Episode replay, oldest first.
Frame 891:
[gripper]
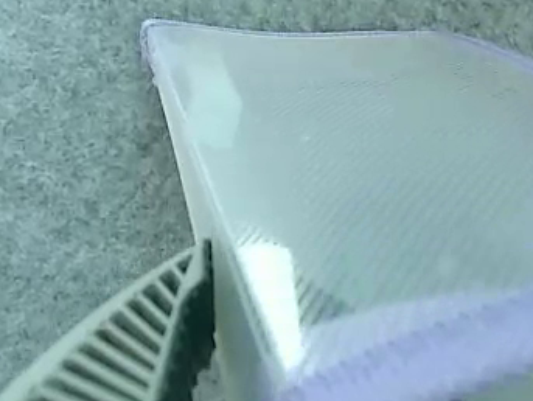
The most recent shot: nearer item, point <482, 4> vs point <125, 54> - Point <125, 54>
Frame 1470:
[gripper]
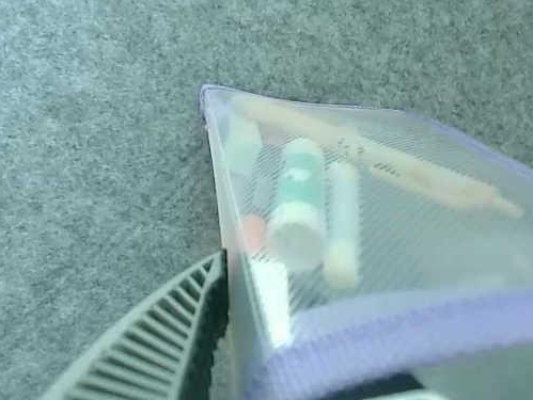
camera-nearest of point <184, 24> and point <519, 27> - Point <184, 24>
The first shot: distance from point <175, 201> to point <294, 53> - 7.1 centimetres
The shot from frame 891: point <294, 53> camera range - 25.0 centimetres
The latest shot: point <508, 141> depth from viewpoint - 31.9 centimetres
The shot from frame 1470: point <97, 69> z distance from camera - 24.9 centimetres
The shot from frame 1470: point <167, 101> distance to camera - 25.8 centimetres
